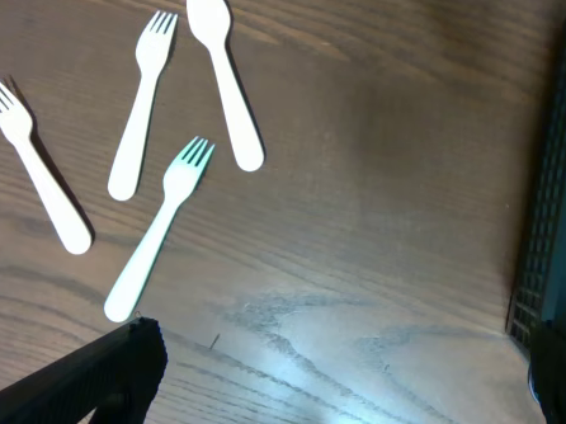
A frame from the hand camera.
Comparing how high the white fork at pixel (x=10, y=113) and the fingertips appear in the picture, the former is higher.
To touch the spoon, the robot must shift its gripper 110 millimetres to the left, 60 millimetres up and 298 millimetres forward.
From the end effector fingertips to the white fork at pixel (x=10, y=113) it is 381 millimetres.
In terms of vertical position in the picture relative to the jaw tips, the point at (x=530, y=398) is further down.
